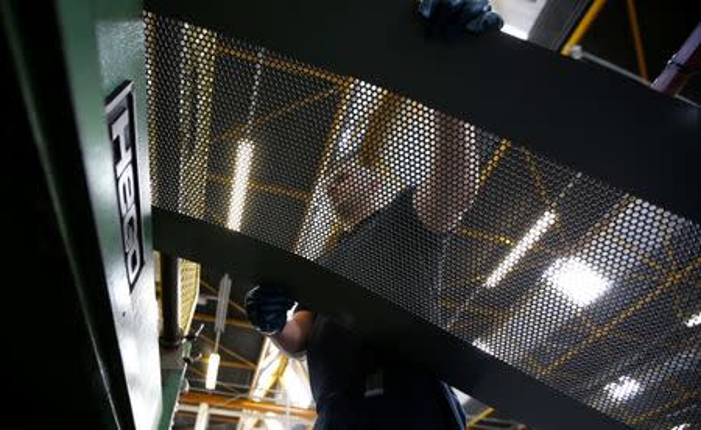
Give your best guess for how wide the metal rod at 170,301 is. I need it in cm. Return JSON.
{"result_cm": 5.2}
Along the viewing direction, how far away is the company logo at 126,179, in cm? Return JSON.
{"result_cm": 79.0}
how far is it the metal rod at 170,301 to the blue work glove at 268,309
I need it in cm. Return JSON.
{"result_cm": 32.2}
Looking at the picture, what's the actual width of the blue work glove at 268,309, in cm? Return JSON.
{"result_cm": 13.7}
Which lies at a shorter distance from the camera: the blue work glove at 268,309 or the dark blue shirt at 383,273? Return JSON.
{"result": "dark blue shirt"}
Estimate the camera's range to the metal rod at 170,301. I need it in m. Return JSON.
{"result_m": 1.648}
